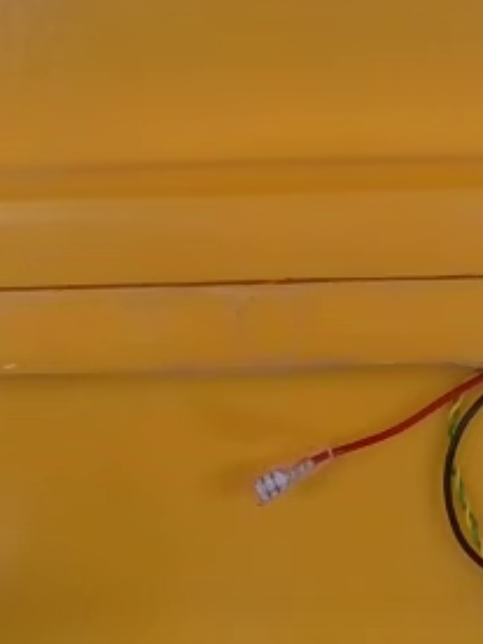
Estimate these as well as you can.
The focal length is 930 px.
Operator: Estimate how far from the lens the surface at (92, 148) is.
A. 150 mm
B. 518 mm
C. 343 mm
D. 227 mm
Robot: D
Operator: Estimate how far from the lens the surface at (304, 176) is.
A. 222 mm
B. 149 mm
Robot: A
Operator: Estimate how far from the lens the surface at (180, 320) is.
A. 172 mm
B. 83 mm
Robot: A
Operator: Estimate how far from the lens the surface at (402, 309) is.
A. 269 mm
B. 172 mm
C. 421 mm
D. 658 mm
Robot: B
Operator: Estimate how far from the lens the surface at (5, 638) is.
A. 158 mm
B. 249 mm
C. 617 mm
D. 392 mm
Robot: B
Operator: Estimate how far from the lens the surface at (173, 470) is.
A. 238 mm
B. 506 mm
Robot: A
